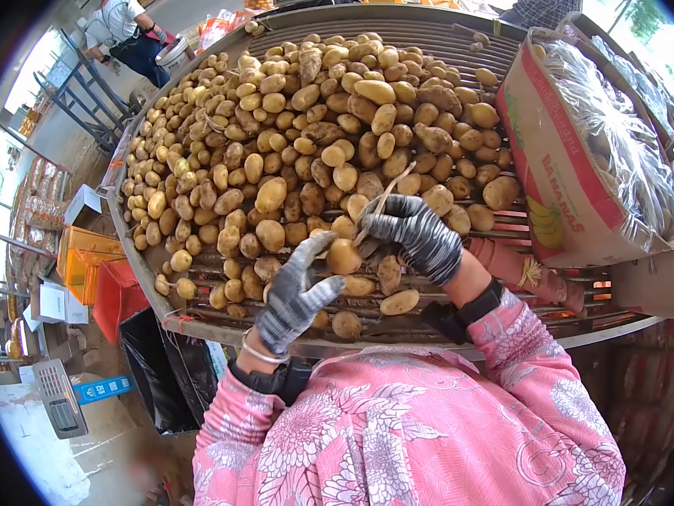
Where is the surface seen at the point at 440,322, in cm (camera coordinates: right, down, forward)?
(12.8, 8.7, 29.6)

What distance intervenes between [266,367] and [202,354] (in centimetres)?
61.2

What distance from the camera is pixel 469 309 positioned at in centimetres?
26.7

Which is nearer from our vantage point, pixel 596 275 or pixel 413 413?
pixel 413 413

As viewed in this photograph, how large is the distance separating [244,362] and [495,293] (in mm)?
300

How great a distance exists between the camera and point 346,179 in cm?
42.7

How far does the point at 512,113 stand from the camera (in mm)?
358

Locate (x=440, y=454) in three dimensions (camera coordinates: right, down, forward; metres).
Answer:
(0.072, 0.146, 0.132)

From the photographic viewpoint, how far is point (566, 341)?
334 mm

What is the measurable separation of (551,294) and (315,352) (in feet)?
1.58

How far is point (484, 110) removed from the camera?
1.328 ft

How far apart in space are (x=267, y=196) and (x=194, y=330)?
309 mm

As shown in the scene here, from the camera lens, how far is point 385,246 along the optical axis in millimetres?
317

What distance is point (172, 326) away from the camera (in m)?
0.46

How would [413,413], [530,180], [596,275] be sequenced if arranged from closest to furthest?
[413,413] → [530,180] → [596,275]

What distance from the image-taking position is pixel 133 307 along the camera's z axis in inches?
29.59

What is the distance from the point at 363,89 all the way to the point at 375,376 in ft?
1.47

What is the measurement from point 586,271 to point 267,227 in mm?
725

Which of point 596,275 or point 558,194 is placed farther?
point 596,275

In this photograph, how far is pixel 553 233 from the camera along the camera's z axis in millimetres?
324

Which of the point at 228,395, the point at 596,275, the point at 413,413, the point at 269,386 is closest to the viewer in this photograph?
the point at 413,413

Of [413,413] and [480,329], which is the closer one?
[413,413]

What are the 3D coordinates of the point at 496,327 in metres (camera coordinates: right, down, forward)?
(0.186, 0.087, 0.252)
